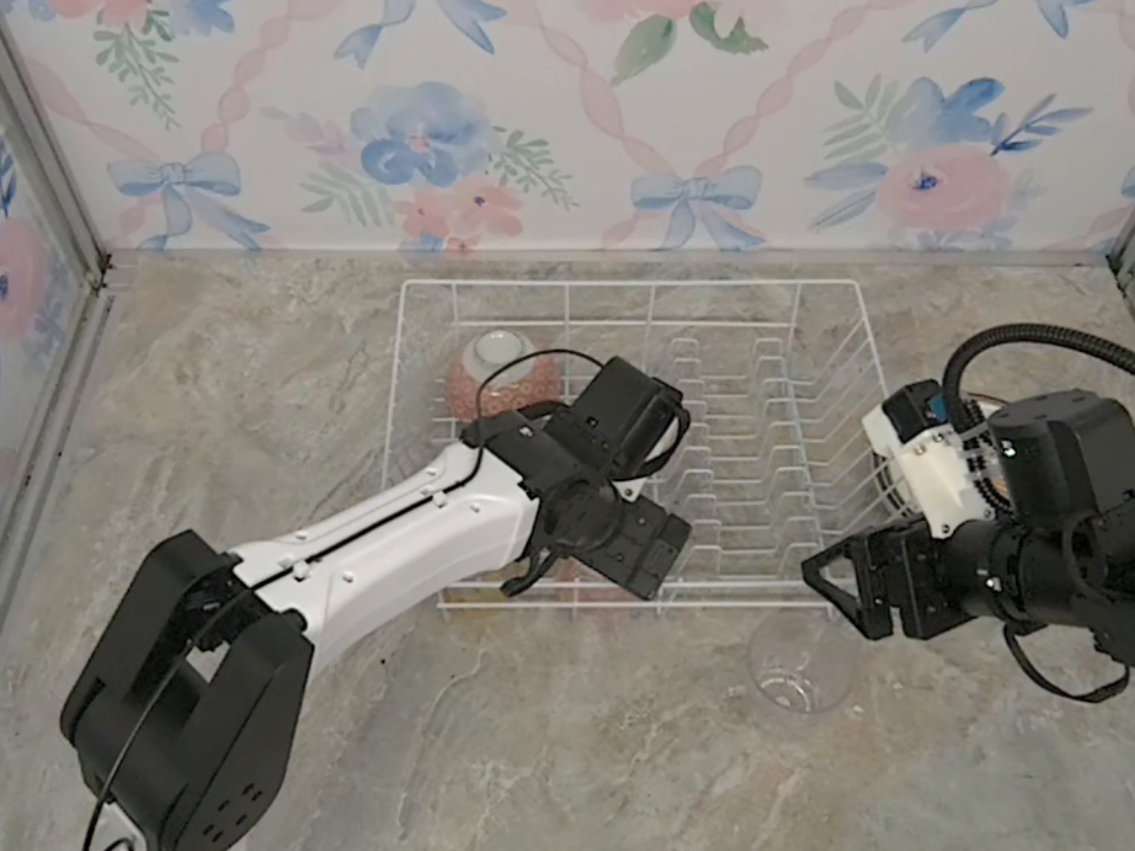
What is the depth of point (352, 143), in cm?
115.0
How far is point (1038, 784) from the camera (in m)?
0.867
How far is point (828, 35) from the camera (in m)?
1.058
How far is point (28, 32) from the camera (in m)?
1.033
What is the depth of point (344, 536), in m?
0.540
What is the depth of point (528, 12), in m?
1.036
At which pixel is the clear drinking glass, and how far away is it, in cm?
(808, 665), 89.4 cm
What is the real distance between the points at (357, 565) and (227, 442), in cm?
58.9
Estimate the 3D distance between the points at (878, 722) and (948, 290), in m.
0.522
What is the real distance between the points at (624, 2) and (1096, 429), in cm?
64.4
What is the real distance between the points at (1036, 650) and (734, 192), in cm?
55.9
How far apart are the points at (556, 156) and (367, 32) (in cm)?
23.7
